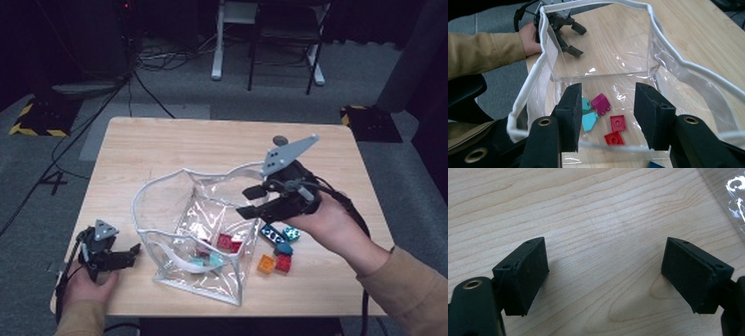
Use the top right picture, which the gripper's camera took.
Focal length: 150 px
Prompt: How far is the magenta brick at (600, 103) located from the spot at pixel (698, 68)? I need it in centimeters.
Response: 19.7 centimeters

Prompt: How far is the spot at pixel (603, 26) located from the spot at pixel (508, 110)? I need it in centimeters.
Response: 91.3 centimeters

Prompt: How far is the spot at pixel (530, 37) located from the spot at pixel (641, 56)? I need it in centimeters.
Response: 28.8 centimeters

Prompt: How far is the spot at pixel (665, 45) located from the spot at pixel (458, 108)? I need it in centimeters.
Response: 49.7 centimeters

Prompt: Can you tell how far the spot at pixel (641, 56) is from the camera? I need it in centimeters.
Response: 40.2 centimeters

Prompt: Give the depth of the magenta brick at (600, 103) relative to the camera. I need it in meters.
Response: 0.318 meters

